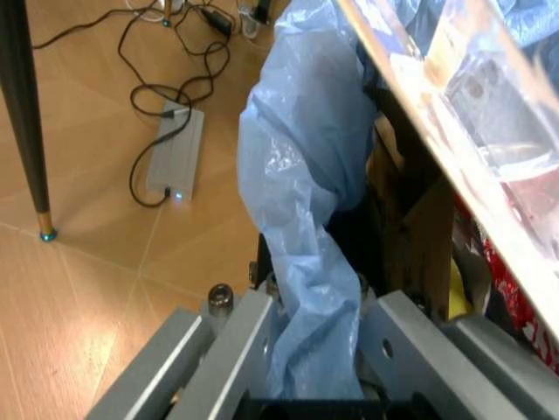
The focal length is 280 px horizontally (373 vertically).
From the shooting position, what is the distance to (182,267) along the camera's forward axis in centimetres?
80.3

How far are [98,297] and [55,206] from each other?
0.738ft

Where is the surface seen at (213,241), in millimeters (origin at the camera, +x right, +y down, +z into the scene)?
(-195, 71, 862)

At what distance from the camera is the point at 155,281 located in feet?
2.502

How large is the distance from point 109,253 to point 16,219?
0.728 ft

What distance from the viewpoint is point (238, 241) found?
891 millimetres

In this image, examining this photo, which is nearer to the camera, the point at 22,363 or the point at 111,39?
the point at 22,363

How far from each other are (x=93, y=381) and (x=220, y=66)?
3.016 feet

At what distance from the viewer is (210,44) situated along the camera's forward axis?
3.886 feet

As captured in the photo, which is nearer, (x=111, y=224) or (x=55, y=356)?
(x=55, y=356)

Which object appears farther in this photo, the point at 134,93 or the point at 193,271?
the point at 134,93

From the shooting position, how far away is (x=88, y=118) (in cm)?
86.8

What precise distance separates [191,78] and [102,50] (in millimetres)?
302

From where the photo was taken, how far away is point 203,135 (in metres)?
0.996

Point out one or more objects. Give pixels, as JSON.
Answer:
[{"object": "blue film", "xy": [305, 288]}]

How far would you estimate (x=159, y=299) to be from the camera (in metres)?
0.749

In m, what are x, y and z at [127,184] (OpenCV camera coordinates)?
(-0.444, -0.059, 0.834)

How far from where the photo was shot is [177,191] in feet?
2.799
